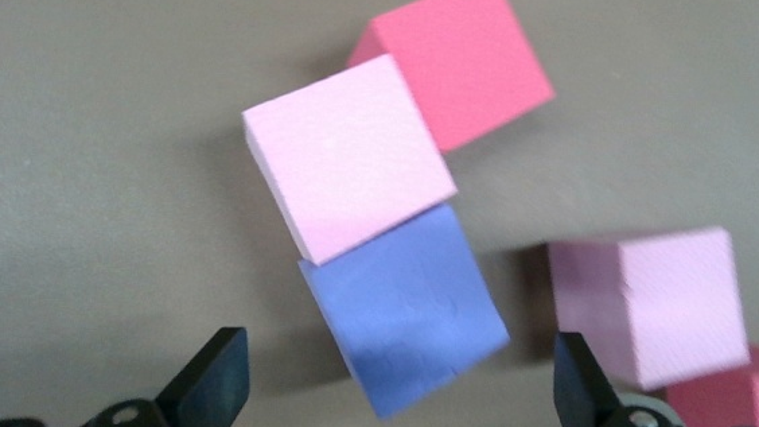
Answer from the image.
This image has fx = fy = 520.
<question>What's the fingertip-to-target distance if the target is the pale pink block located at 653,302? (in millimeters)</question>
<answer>118mm</answer>
